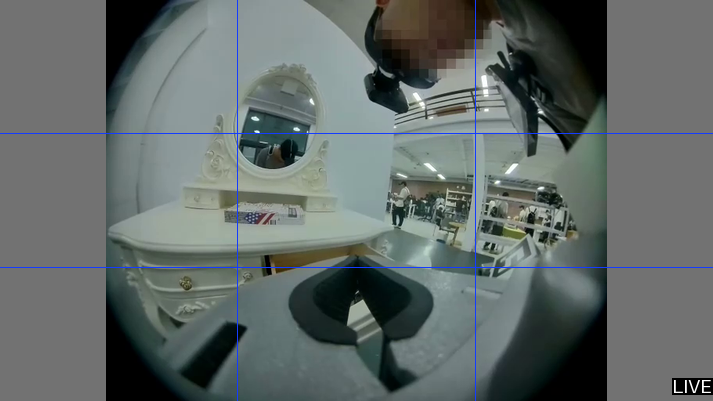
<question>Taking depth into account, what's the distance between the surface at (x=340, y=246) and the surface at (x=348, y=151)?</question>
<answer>0.680 m</answer>
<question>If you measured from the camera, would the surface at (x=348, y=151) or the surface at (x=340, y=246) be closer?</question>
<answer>The surface at (x=340, y=246)</answer>
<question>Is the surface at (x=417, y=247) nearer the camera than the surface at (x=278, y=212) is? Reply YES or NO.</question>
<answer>NO</answer>
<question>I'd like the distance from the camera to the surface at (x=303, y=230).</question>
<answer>0.318 m</answer>
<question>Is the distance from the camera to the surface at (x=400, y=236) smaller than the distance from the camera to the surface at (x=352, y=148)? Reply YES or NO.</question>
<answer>NO</answer>
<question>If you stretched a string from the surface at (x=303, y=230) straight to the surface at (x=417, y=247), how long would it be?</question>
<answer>2.250 m</answer>
